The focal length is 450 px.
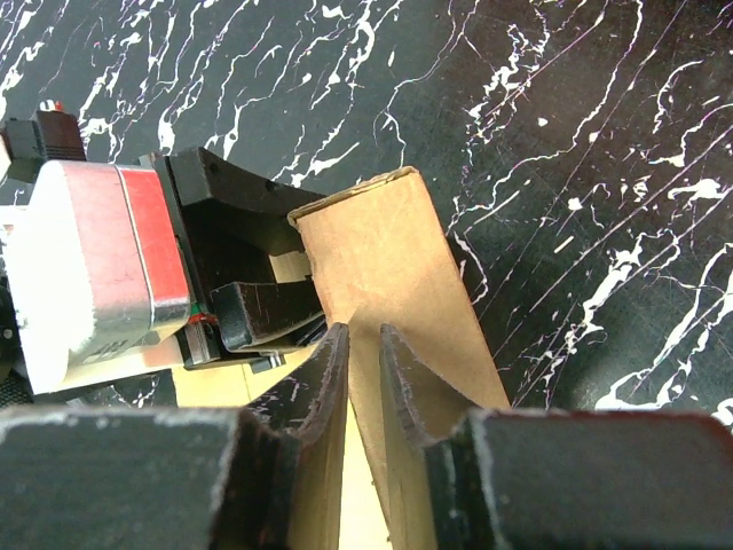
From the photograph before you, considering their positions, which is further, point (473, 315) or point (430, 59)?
point (430, 59)

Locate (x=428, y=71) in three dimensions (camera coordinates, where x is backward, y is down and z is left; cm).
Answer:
(-26.6, -12.4, -3.4)

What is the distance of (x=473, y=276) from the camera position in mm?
239

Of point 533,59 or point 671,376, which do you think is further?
point 533,59

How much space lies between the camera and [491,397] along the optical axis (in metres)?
0.148

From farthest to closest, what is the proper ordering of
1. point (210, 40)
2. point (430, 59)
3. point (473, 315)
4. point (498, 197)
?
point (210, 40) > point (430, 59) > point (498, 197) > point (473, 315)

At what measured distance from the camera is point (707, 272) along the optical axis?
0.201 meters

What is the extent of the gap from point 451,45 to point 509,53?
0.113 feet

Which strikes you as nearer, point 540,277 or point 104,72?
point 540,277

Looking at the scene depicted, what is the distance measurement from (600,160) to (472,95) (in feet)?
0.260

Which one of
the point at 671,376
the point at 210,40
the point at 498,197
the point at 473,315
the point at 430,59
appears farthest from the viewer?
the point at 210,40

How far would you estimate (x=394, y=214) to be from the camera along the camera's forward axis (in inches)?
6.34

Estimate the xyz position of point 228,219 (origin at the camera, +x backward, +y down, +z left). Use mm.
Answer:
(-170, -23, 54)

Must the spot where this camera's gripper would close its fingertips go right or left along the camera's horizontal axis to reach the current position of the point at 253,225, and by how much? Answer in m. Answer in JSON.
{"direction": "left", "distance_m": 0.046}

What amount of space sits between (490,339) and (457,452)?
0.650 feet

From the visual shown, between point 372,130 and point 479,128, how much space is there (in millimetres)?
65

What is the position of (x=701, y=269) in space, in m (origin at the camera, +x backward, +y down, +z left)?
(-0.202, -0.005, -0.150)

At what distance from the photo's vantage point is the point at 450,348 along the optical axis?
5.90 inches

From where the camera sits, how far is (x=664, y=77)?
0.219 meters

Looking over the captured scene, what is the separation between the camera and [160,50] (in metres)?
0.353

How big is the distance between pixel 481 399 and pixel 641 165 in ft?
0.498

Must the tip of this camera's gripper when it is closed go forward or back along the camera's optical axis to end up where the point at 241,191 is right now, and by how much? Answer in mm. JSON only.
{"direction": "forward", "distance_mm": 20}

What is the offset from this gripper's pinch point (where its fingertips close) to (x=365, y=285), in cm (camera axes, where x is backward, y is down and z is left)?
(-1.0, -1.7, 0.0)

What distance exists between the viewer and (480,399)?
0.148 meters

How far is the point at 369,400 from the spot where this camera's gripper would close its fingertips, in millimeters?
22

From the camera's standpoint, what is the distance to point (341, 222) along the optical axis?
16.5 cm
